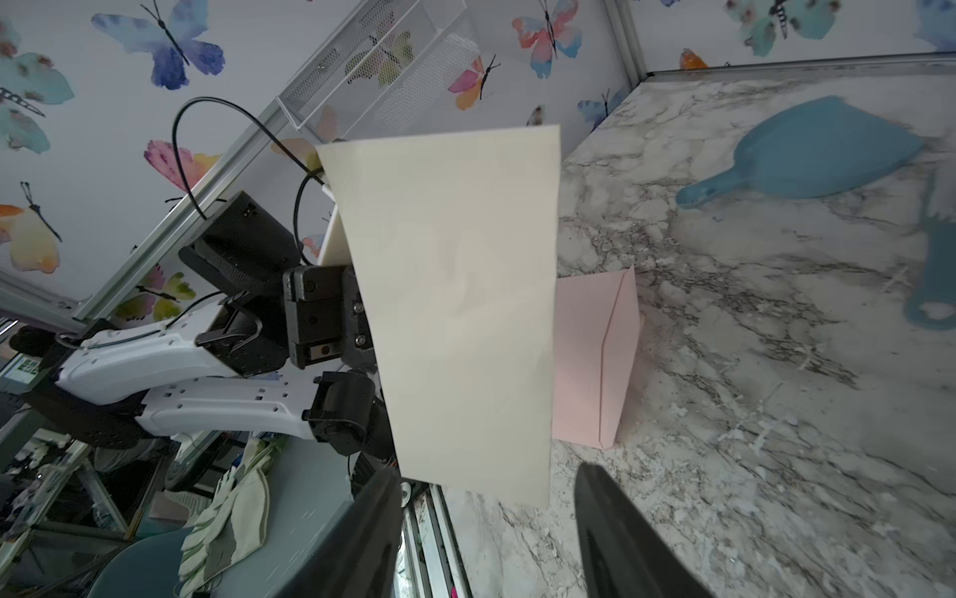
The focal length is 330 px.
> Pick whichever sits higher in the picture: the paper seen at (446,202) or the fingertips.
the paper seen at (446,202)
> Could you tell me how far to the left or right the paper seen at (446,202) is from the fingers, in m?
left: 0.013 m
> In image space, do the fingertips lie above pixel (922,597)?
yes
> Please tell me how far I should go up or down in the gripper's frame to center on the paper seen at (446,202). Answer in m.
up: 0.064 m
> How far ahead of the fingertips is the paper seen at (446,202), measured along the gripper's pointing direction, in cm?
approx. 5.3 cm
